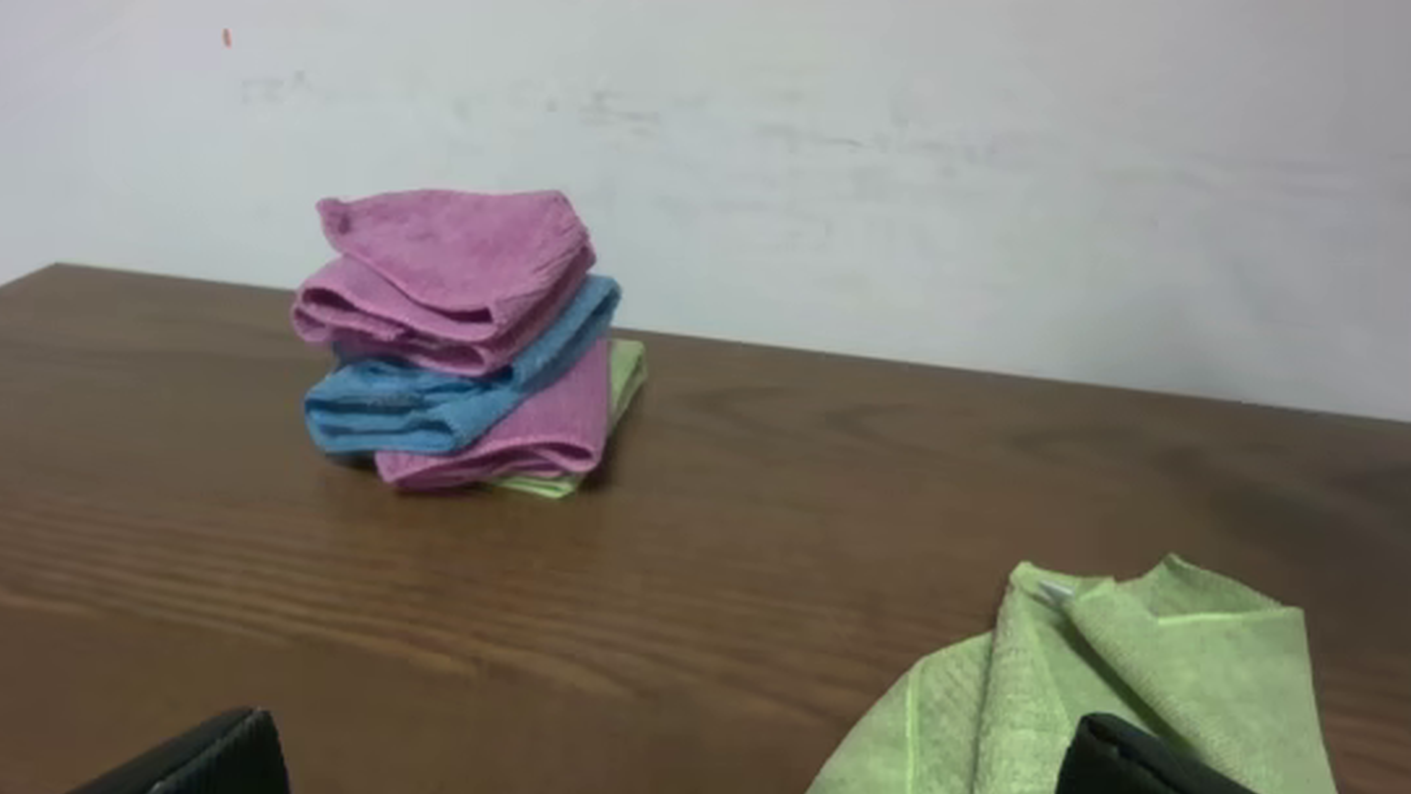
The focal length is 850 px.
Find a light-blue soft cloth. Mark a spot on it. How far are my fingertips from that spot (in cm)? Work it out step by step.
Where the fingertips would meet: at (655, 756), depth ≈ 9.5 cm
Light-blue soft cloth: at (389, 404), depth ≈ 40.5 cm
Ahead = object depth − fingertip depth = 40.5 − 9.5 = 31.0 cm
Right of the fingertips ≈ -13.1 cm
Down from the fingertips ≈ -5.9 cm
Total distance = √(ahead² + right² + down²) = √(31.0² + (-13.1)² + (-5.9)²) = 34.2 cm
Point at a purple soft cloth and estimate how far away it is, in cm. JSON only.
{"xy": [545, 441], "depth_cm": 40.8}
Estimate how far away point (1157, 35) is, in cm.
52.3
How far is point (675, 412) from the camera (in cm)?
52.6
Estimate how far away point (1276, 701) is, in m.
0.329
